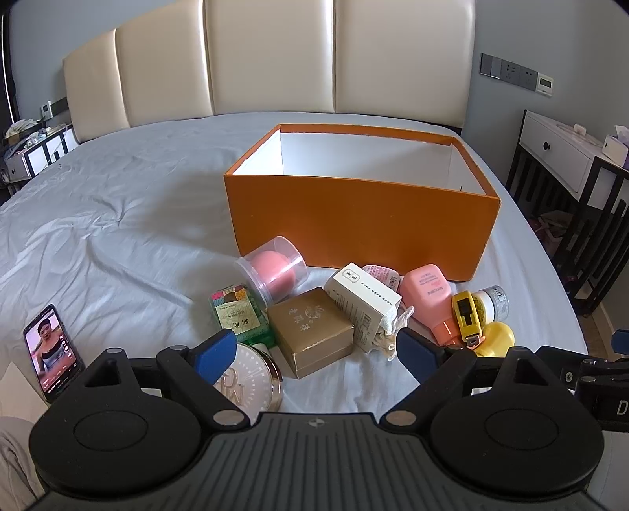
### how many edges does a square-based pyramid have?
8 edges

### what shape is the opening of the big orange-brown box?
rectangular

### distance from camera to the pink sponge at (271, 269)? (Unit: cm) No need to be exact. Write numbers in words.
twenty-nine centimetres

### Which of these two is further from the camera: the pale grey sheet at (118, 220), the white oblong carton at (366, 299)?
the pale grey sheet

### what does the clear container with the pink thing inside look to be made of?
It looks like clear plastic.

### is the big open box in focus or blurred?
in focus

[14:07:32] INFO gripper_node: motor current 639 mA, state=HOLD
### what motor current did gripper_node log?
639 mA

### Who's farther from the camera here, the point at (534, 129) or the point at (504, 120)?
the point at (504, 120)

